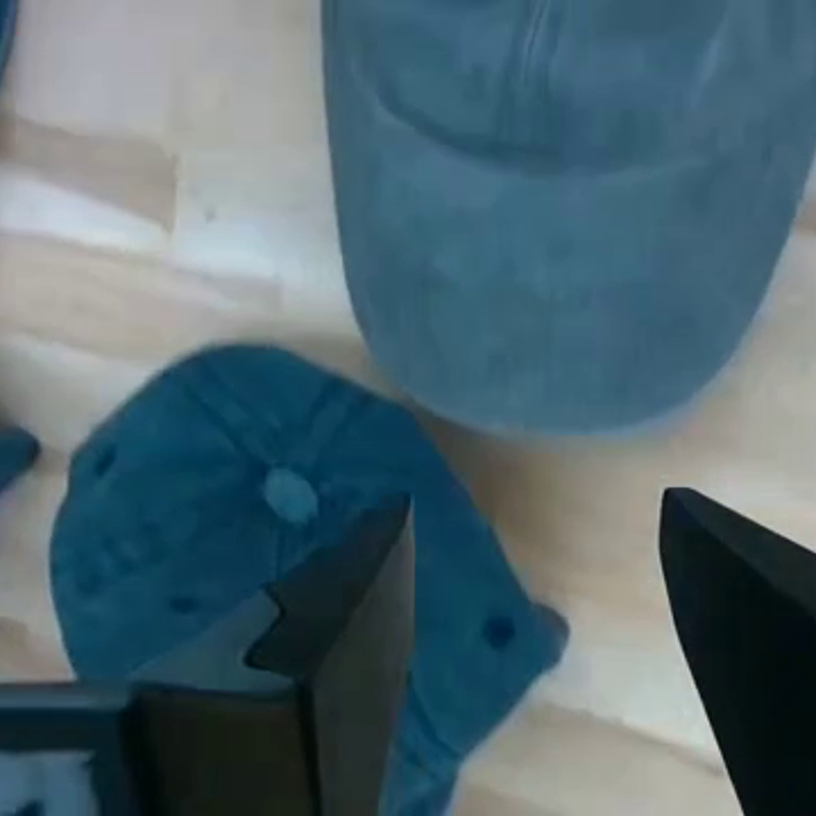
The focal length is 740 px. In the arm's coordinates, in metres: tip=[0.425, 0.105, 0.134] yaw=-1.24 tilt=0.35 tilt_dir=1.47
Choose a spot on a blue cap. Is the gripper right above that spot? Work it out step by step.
Blue cap: pixel (574, 139)
Going straight down, the gripper lands at: (653, 394)
Error right in the image: about -0.022 m
Error up in the image: about 0.069 m
Image right, in the arm's axes = (cos(yaw), sin(yaw)) = (cos(-1.24), sin(-1.24)) = (0.325, -0.946)
Image up, in the arm's axes = (-sin(yaw), cos(yaw)) = (0.946, 0.325)
Move = error right * image right + error up * image up = -0.022 * (0.325, -0.946) + 0.069 * (0.946, 0.325) = (0.058, 0.043) m
Target = tip + move = (0.425, 0.105) + (0.058, 0.043) = (0.483, 0.148) m
Distance to move = sqrt(0.058^2 + 0.043^2) = 0.072 m
Lined up (within 0.02 m)? 0.072 >= 0.02, so no
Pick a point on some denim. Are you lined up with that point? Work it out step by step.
Denim: pixel (227, 474)
Going straight down, the gripper lands at: (653, 394)
Error right in the image: about -0.124 m
Error up in the image: about -0.027 m
Image right, in the arm's axes = (cos(yaw), sin(yaw)) = (cos(-1.24), sin(-1.24)) = (0.325, -0.946)
Image up, in the arm's axes = (-sin(yaw), cos(yaw)) = (0.946, 0.325)
Move = error right * image right + error up * image up = -0.124 * (0.325, -0.946) + (-0.027) * (0.946, 0.325) = (-0.066, 0.109) m
Target = tip + move = (0.425, 0.105) + (-0.066, 0.109) = (0.359, 0.214) m
Distance to move = sqrt((-0.066)^2 + 0.109^2) = 0.127 m
Lined up (within 0.02 m)? 0.127 >= 0.02, so no
